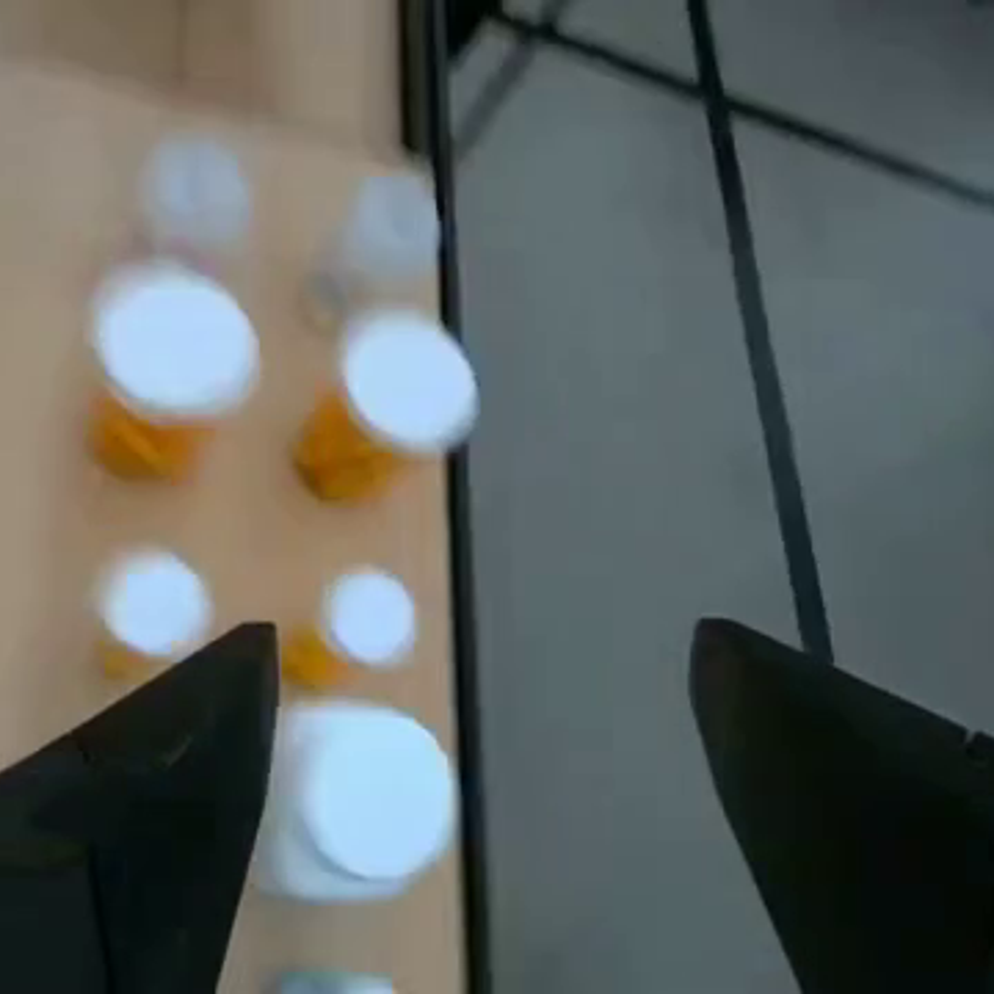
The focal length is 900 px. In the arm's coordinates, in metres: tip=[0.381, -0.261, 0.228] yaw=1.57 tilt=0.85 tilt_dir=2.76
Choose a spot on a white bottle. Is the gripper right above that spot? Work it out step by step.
White bottle: pixel (357, 813)
Going straight down, the gripper lands at: (183, 792)
Offset right in the picture ~ 0.025 m
Offset up in the picture ~ -0.010 m
Picture right, in the arm's axes = (cos(yaw), sin(yaw)) = (cos(1.57), sin(1.57)) = (0.001, 1.000)
Picture up, in the arm's axes = (-sin(yaw), cos(yaw)) = (-1.000, 0.001)
Move = offset right * picture right + offset up * picture up = 0.025 * (0.001, 1.000) + (-0.010) * (-1.000, 0.001) = (0.010, 0.025) m
New position = tip + move = (0.381, -0.261) + (0.010, 0.025) = (0.391, -0.236) m
Length of the move = sqrt(0.010**2 + 0.025**2) = 0.027 m
Lined up (within 0.02 m)? 0.027 >= 0.02, so no
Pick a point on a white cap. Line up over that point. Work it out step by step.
White cap: pixel (175, 340)
Going straight down, the gripper lands at: (183, 792)
Offset right in the picture ~ -0.027 m
Offset up in the picture ~ 0.113 m
Picture right, in the arm's axes = (cos(yaw), sin(yaw)) = (cos(1.57), sin(1.57)) = (0.001, 1.000)
Picture up, in the arm's axes = (-sin(yaw), cos(yaw)) = (-1.000, 0.001)
Move = offset right * picture right + offset up * picture up = -0.027 * (0.001, 1.000) + 0.113 * (-1.000, 0.001) = (-0.113, -0.027) m
New position = tip + move = (0.381, -0.261) + (-0.113, -0.027) = (0.268, -0.288) m
Length of the move = sqrt((-0.113)**2 + (-0.027)**2) = 0.116 m
Lined up before moving (within 0.02 m)? 0.116 >= 0.02, so no
